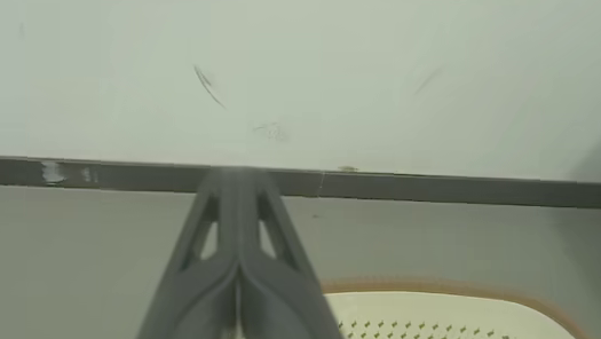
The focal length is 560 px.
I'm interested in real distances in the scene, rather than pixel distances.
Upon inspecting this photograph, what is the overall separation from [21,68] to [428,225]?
538 mm

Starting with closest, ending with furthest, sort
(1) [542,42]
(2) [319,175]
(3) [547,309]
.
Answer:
1. (3) [547,309]
2. (1) [542,42]
3. (2) [319,175]

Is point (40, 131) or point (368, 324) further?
point (40, 131)

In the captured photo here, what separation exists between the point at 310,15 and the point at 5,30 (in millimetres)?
332

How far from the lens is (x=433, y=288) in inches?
19.58

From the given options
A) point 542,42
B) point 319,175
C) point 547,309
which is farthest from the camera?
point 319,175

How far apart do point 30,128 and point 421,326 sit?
49.8cm

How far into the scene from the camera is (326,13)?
585 millimetres

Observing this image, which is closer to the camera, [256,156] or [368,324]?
[368,324]

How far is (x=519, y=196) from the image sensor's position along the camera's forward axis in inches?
31.63

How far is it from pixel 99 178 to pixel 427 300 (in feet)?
1.445

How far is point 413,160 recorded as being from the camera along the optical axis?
0.751 metres

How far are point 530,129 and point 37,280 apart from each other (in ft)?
2.007

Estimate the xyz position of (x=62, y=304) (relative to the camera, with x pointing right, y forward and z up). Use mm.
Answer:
(-252, 589, -144)

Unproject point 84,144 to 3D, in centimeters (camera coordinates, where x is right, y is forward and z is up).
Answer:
(-27.3, 69.0, 2.9)

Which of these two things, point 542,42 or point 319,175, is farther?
point 319,175

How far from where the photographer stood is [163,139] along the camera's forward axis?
27.34 inches

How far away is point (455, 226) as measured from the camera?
0.763 meters

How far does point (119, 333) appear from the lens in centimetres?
57.6

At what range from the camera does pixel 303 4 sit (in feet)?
1.886

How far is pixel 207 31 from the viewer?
1.935ft

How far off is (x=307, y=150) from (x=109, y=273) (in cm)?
28.1

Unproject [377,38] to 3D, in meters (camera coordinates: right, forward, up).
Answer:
(0.084, 0.611, 0.142)
